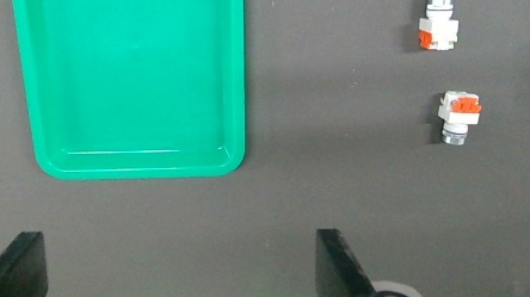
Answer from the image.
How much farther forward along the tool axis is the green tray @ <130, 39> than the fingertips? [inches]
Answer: 16.2 in
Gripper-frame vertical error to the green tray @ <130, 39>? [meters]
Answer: up 0.083 m
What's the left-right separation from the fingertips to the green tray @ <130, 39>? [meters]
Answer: left 0.089 m
